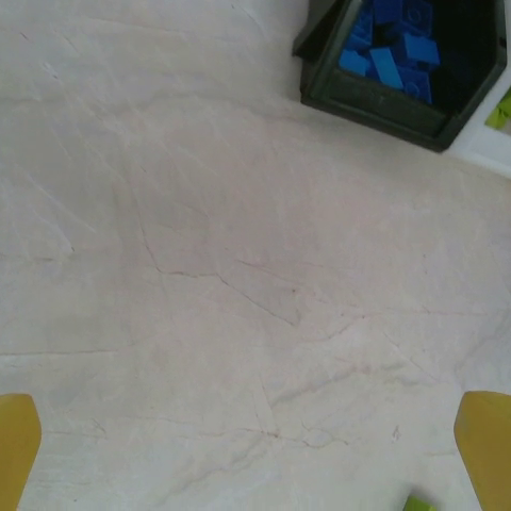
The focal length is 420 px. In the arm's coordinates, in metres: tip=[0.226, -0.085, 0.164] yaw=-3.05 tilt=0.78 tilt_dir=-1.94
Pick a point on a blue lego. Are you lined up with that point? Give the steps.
Blue lego: at (413, 52)
Where the gripper would land if lowered straight down: (134, 379)
Error right in the picture: about 0.179 m
Error up in the picture: about 0.227 m
Picture right, in the arm's axes = (cos(yaw), sin(yaw)) = (cos(-3.05), sin(-3.05)) = (-0.996, -0.091)
Picture up, in the arm's axes = (-sin(yaw), cos(yaw)) = (0.091, -0.996)
Move = error right * picture right + error up * picture up = 0.179 * (-0.996, -0.091) + 0.227 * (0.091, -0.996) = (-0.158, -0.242) m
New position = tip + move = (0.226, -0.085) + (-0.158, -0.242) = (0.068, -0.327) m
Length of the move = sqrt((-0.158)^2 + (-0.242)^2) = 0.289 m
Lined up (within 0.02 m)? 0.289 >= 0.02, so no
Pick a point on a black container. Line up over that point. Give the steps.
Black container: at (470, 34)
Where the gripper would land if lowered straight down: (134, 379)
Error right in the picture: about 0.207 m
Error up in the picture: about 0.231 m
Picture right, in the arm's axes = (cos(yaw), sin(yaw)) = (cos(-3.05), sin(-3.05)) = (-0.996, -0.091)
Picture up, in the arm's axes = (-sin(yaw), cos(yaw)) = (0.091, -0.996)
Move = error right * picture right + error up * picture up = 0.207 * (-0.996, -0.091) + 0.231 * (0.091, -0.996) = (-0.185, -0.249) m
New position = tip + move = (0.226, -0.085) + (-0.185, -0.249) = (0.041, -0.334) m
Length of the move = sqrt((-0.185)^2 + (-0.249)^2) = 0.310 m
Lined up to begin with (within 0.02 m)? 0.310 >= 0.02, so no
